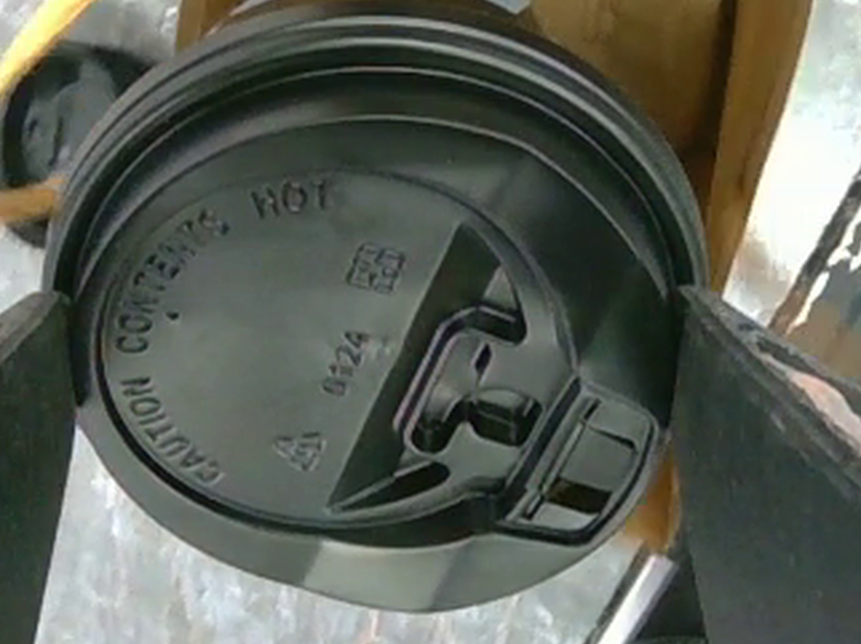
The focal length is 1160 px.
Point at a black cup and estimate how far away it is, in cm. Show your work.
Position in the image: (373, 255)
Endpoints: (158, 67), (609, 535)
Size in the image = √((609 − 158)² + (535 − 67)²) = 650 px
True size ≈ 8.2 cm
Distance from the camera = focal length × true size / size in the image = 1160 × 8.2 / 650 = 14.6 cm
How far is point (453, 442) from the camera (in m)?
0.15
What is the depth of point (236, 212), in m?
0.14
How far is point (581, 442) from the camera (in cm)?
14.5
